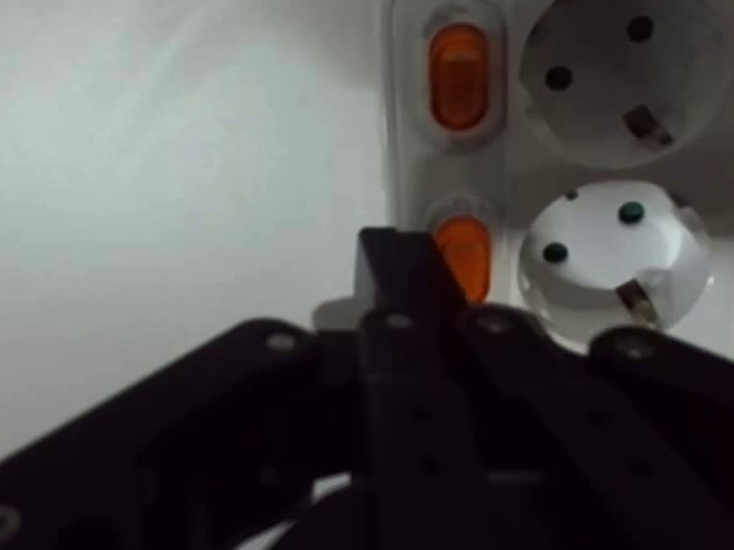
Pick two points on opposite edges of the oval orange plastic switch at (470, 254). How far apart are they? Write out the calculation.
Actual size ≈ 1.8 cm
Endpoints: (452, 218), (488, 288)
Apparent size = √((488 - 452)² + (288 - 218)²) = 79 px
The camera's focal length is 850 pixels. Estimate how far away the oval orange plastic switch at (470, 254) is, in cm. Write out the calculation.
Depth = focal length × actual size / apparent size = 850 × 1.8 / 79 = 19.4 cm
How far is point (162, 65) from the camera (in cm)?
22.3
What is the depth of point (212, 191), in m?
0.24
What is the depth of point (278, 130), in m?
0.23
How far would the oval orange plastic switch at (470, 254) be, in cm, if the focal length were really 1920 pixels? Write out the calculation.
Depth = focal length × actual size / apparent size = 1920 × 1.8 / 79 = 43.7 cm
